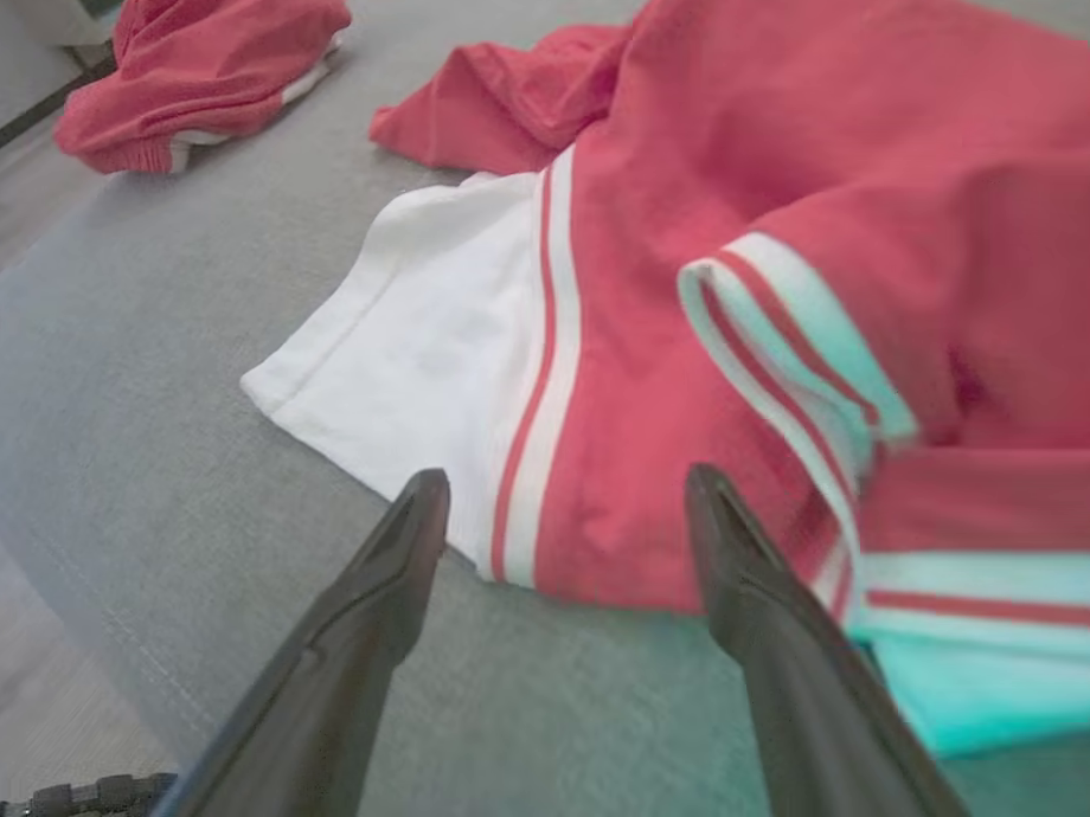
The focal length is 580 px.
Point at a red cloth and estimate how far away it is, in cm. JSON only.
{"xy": [228, 27], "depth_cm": 31.3}
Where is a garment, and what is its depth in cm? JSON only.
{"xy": [965, 226], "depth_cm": 9.7}
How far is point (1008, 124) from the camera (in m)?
0.121
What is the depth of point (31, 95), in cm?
171.0
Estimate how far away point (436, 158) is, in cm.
24.7
